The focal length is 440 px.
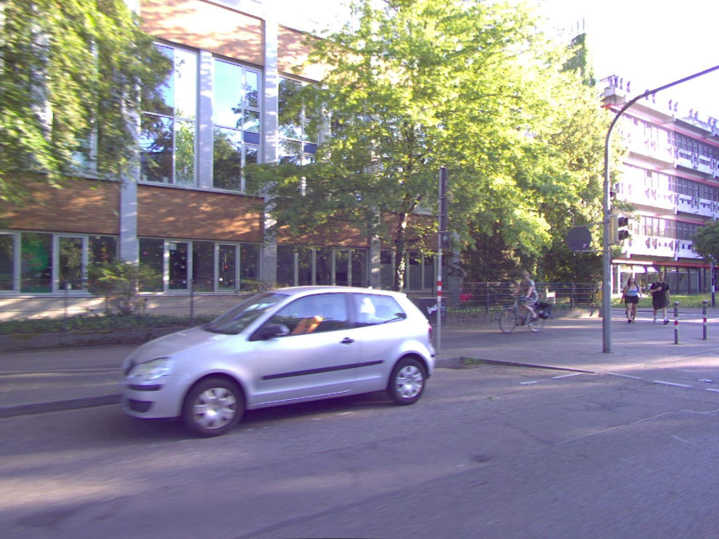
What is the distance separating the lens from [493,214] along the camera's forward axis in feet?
41.3

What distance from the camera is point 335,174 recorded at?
11.8 meters

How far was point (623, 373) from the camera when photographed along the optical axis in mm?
7546

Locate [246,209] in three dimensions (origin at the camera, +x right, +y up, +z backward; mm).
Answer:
(-3936, 1996, -15277)

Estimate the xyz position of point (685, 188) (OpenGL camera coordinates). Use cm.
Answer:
(3386, 809, -4798)

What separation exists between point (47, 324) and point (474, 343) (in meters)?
9.25

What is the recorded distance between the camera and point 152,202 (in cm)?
1352

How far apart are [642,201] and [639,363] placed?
126 ft

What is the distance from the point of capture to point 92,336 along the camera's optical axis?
8.92 m

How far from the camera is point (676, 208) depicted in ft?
144

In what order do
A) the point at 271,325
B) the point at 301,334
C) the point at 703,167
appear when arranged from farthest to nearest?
the point at 703,167 > the point at 301,334 > the point at 271,325

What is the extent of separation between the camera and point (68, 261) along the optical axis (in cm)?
1523

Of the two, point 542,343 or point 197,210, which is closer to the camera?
point 542,343

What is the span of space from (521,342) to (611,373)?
3.04m

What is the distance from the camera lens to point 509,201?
14975mm

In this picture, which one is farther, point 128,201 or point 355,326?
point 128,201

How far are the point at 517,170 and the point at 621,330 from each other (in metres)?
6.11

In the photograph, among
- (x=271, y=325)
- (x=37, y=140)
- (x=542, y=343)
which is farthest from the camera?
(x=542, y=343)

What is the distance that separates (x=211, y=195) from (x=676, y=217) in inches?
1881

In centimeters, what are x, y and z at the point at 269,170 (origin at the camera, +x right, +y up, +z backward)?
(-227, 239, -1104)

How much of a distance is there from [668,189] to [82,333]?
162 feet

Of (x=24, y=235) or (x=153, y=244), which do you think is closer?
(x=24, y=235)

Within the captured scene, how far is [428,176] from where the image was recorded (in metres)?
10.3
